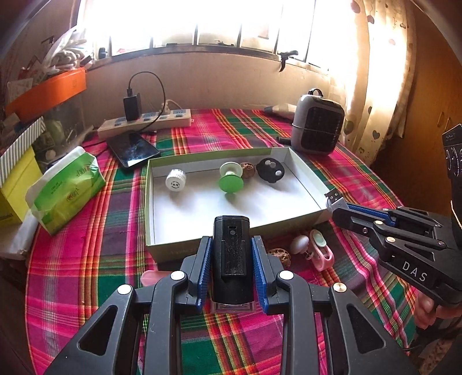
The displacement taking the white power strip at [178, 117] to the spool at [230, 183], expressed in the camera's left/right, up/down and forward/back, is 12.6 cm to the right, 17.3 cm down and 15.4 cm back.
For the dark phone at [132, 150] to be centred across the width of the image, it must move to the right.
The green tissue pack at [77, 188] lies, in relation to the white power strip at [178, 117], on the left side of it in the image.
Toward the white power strip at [178, 117], the green tissue pack at [77, 188] must move in the image in this vertical direction: up.
the depth move for the green tissue pack at [77, 188] to reach the dark phone at [132, 150], relative to the camera, is farther
